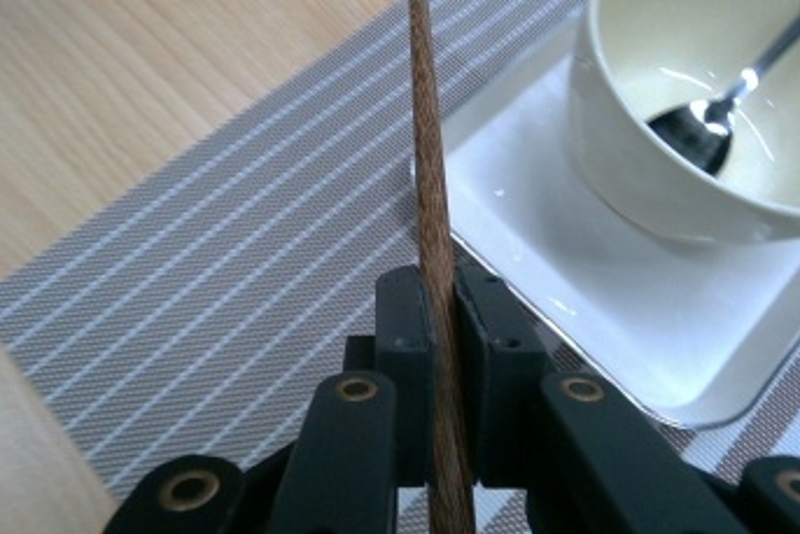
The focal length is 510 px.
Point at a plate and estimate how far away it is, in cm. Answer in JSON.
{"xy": [682, 315], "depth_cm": 19.8}
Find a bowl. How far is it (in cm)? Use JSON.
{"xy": [665, 52], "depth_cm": 21.6}
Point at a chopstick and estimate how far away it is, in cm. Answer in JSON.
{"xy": [451, 497], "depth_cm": 7.8}
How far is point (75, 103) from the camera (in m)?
0.22
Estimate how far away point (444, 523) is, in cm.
7.7
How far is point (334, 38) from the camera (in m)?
0.24
